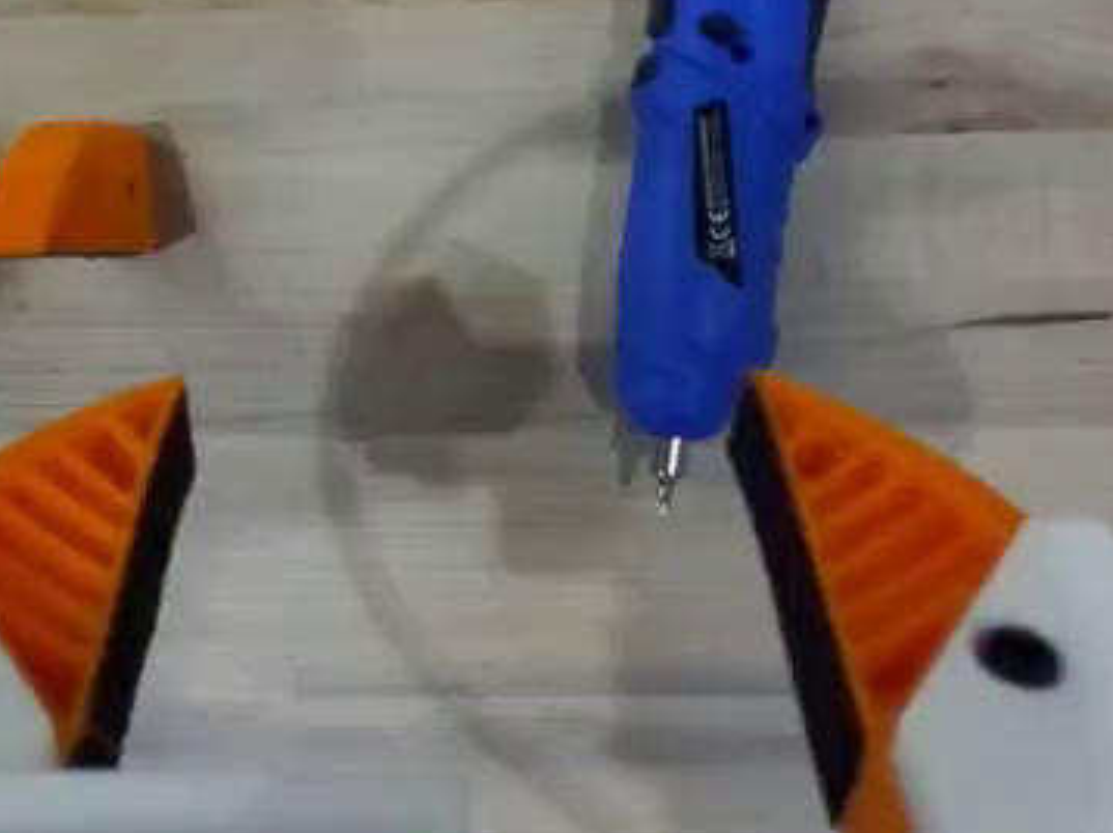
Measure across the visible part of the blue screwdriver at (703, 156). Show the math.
True size ≈ 4.6 cm
Edges: (636, 150), (797, 166)
Size in the image = √((797 − 636)² + (166 − 150)²) = 162 px
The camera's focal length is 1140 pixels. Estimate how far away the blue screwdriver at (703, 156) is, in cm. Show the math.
Distance = focal length × true size ÷ size in the image = 1140 × 4.6 ÷ 162 = 32.4 cm
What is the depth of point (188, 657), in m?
0.39
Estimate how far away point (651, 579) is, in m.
0.37
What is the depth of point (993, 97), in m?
0.35
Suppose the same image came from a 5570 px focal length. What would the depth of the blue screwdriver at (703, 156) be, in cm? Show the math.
Distance = focal length × true size ÷ size in the image = 5570 × 4.6 ÷ 162 = 158.2 cm
